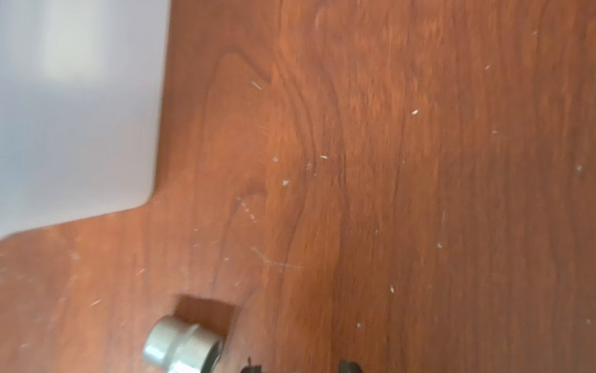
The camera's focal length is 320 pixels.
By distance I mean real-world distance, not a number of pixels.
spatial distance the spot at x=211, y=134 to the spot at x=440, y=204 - 4 in.
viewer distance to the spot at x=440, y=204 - 5 in.
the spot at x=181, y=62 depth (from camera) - 5 in.
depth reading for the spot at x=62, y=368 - 5 in.
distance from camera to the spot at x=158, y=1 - 5 in.
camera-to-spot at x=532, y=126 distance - 5 in.
